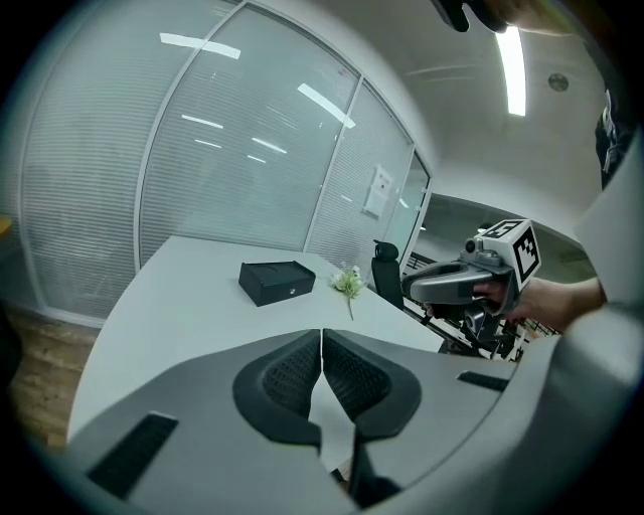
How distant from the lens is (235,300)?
413 mm

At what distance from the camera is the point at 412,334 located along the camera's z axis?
51.2 centimetres

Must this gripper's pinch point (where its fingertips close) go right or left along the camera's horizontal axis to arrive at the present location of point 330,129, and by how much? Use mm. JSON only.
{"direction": "right", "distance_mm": 48}

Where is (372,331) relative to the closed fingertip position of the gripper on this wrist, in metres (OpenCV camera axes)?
(0.162, 0.205, 0.368)

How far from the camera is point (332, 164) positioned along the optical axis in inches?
42.42

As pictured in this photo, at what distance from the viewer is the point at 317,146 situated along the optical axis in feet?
3.152

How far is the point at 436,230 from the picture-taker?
349.7 centimetres

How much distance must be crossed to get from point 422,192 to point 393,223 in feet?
3.529

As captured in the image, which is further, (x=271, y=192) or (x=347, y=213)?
(x=347, y=213)

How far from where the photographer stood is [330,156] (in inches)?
41.31

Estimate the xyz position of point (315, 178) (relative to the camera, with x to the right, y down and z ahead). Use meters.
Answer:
(-0.057, -0.576, 1.053)

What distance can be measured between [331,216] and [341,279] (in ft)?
2.361

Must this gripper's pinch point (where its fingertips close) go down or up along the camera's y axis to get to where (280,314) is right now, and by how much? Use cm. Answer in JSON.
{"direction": "down", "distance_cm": 12.0}

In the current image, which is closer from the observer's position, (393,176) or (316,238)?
(316,238)

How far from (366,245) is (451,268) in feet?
5.130

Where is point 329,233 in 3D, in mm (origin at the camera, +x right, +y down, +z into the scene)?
(56, -198, 1325)

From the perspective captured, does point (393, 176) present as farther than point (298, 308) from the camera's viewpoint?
Yes

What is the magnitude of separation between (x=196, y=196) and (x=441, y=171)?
3674 mm

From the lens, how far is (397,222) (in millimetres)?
2057

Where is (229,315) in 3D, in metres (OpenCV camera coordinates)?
(-0.243, 0.155, 0.348)

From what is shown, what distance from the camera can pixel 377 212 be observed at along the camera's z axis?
1630 mm

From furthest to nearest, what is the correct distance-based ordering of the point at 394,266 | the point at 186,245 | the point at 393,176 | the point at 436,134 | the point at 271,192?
1. the point at 436,134
2. the point at 393,176
3. the point at 394,266
4. the point at 271,192
5. the point at 186,245

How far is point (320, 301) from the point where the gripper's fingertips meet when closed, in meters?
0.479

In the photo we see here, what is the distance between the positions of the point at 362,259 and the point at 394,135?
4.964 feet

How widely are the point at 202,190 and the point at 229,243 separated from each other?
347mm

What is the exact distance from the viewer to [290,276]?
1.761 feet

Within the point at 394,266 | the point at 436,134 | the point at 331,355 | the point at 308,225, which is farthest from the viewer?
the point at 436,134
